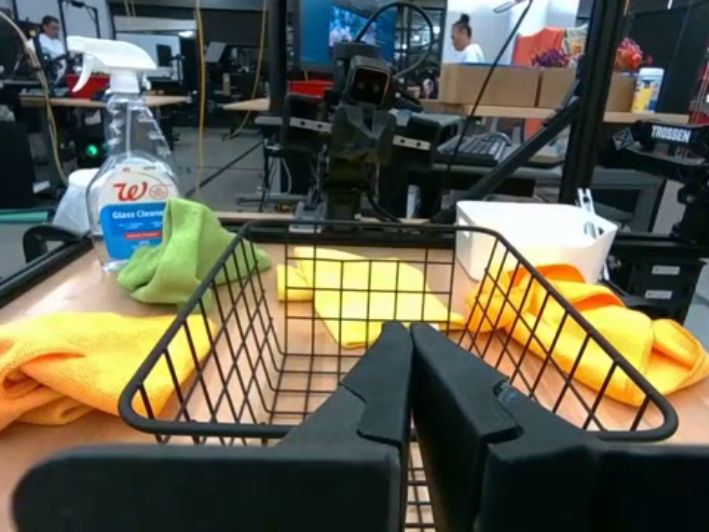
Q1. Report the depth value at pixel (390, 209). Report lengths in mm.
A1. It's 1268 millimeters away.

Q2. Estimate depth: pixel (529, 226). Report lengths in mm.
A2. Roughly 733 millimeters from the viewpoint.

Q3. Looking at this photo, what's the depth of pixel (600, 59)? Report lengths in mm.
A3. About 681 millimeters.

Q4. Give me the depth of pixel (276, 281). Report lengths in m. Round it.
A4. About 0.63 meters from the camera.

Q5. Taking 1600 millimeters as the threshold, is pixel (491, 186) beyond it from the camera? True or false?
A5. False.

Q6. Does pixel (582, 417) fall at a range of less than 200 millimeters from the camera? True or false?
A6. False.

